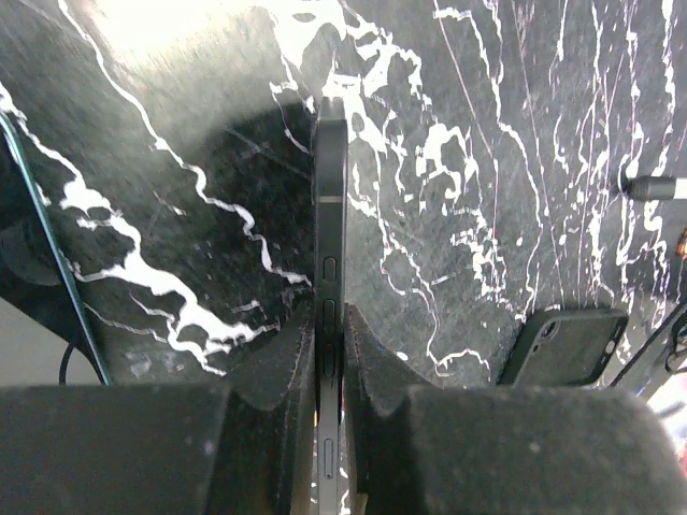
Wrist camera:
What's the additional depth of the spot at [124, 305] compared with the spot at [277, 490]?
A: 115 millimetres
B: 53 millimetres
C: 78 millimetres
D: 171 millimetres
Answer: C
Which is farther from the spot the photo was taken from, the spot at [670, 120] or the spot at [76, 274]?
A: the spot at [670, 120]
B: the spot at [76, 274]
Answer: A
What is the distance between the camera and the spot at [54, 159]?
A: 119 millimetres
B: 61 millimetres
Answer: A
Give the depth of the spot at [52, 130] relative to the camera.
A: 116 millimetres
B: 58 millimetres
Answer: A
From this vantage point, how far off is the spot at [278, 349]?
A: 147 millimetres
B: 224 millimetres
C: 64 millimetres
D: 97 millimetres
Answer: D
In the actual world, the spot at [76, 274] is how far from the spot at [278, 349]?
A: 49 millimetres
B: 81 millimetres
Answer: B
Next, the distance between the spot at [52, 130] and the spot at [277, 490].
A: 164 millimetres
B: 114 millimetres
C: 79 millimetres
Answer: B
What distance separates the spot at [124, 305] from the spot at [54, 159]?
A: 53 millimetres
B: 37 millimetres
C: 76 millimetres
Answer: A
